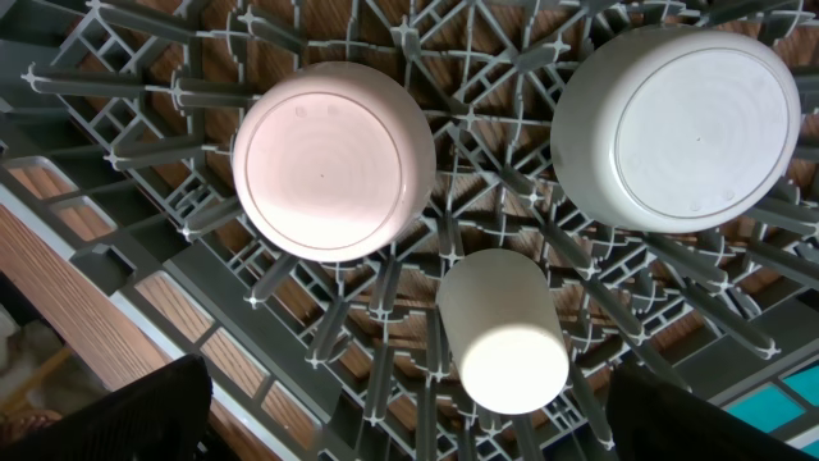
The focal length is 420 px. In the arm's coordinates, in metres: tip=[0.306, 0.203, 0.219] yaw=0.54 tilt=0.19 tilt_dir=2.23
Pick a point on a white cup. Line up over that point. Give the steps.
White cup: at (495, 306)
Going straight down, the gripper lands at: (415, 224)
Error right in the picture ≈ 0.044 m
Error up in the picture ≈ -0.040 m
Picture right, in the arm's axes = (cos(yaw), sin(yaw)) = (cos(0.54), sin(0.54)) = (0.858, 0.514)
Picture up, in the arm's axes = (-sin(yaw), cos(yaw)) = (-0.514, 0.858)
Move = error right × picture right + error up × picture up = 0.044 × (0.858, 0.514) + (-0.040) × (-0.514, 0.858) = (0.058, -0.012) m
New position = tip + move = (0.306, 0.203) + (0.058, -0.012) = (0.364, 0.191) m
Distance to move = √(0.058² + (-0.012)²) = 0.059 m
Lined up to begin with (within 0.02 m)? 0.059 ≥ 0.02, so no
